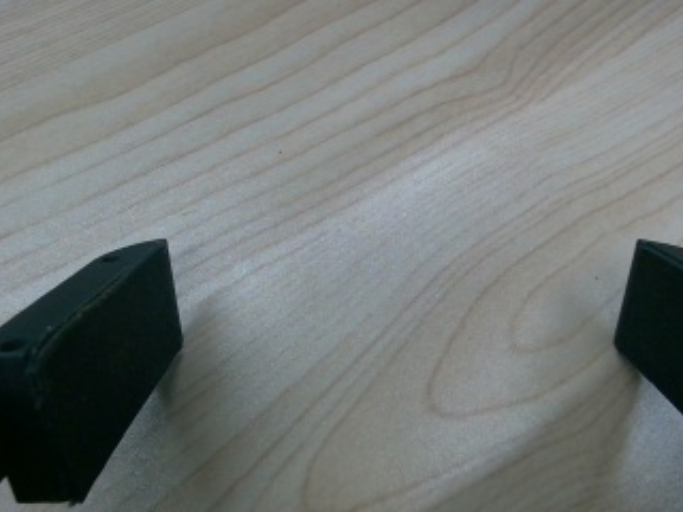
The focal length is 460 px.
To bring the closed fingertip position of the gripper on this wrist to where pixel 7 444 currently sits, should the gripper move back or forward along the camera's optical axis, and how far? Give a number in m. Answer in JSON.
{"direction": "back", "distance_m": 0.052}

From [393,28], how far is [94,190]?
10.9 cm

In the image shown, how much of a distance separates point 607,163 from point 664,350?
7.2 cm

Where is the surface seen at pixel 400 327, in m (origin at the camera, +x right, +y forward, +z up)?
(0.014, 0.113, -0.017)

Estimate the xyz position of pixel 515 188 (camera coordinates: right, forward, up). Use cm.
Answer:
(4.9, 13.0, 1.9)

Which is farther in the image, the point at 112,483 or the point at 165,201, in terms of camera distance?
the point at 165,201

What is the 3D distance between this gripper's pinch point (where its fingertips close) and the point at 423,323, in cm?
1.1

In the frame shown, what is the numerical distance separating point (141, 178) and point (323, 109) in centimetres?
5.7

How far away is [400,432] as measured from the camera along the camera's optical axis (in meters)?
0.102

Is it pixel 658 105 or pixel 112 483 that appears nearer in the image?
pixel 112 483

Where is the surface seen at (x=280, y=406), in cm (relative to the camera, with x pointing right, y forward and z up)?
(-1.4, 10.5, -3.4)

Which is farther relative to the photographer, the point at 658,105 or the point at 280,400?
the point at 658,105

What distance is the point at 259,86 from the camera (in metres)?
0.147

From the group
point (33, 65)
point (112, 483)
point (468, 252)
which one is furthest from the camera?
point (33, 65)

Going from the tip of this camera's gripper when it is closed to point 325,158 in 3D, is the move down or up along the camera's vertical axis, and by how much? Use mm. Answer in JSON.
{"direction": "up", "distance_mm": 36}

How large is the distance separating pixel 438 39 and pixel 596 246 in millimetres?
87

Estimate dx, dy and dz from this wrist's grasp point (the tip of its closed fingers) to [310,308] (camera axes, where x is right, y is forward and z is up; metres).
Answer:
(-0.022, 0.002, -0.005)

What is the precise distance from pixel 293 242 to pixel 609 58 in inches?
4.87

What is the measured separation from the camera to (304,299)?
0.116 meters

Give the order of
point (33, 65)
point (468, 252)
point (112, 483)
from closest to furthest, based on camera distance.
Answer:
point (112, 483)
point (468, 252)
point (33, 65)

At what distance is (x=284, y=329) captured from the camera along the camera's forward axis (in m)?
0.113

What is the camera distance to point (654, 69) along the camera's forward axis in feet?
0.489

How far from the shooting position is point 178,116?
0.466 feet

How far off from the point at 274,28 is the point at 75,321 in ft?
0.420

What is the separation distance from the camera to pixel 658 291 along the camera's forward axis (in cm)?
8.1

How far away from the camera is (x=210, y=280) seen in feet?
0.390

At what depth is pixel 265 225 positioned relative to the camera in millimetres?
126
